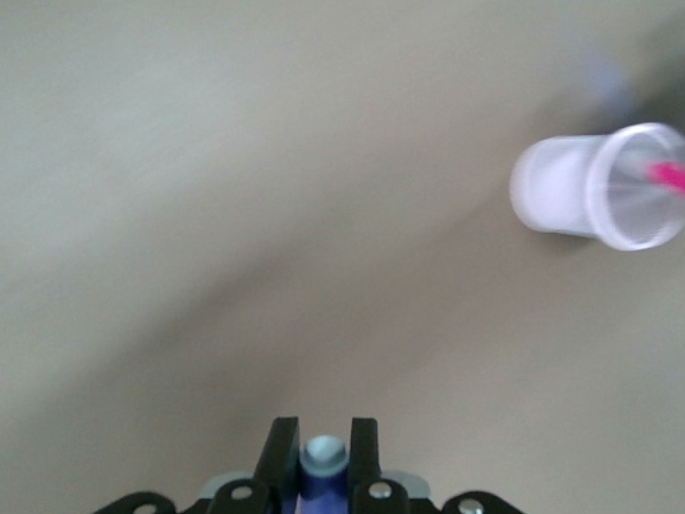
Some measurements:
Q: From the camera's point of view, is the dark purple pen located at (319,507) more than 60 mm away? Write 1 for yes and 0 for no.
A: 1
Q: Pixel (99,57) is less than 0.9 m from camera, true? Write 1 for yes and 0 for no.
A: 1
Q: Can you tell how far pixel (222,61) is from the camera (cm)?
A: 36.9 cm
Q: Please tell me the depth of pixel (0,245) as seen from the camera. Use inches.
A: 13.7 in
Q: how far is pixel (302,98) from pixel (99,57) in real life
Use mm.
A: 135 mm
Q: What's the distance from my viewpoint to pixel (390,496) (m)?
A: 0.116 m
